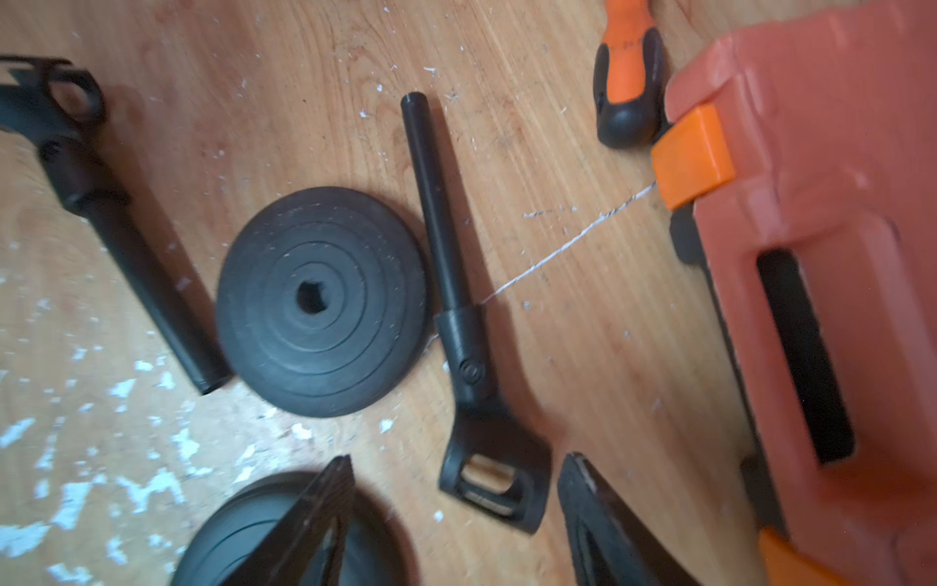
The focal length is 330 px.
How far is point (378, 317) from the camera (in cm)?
16.1
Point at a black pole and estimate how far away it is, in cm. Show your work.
Location: (415, 104)
Edge pixels: (411, 92), (458, 308)
Span in the image = sqrt((458 - 411)^2 + (308 - 92)^2) = 221 px
Real span: about 11.3 cm
Distance = focal length * real span / span in the image = 330 * 11.3 / 221 = 16.9 cm
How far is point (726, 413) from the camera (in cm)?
17.4
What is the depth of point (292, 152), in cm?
19.3
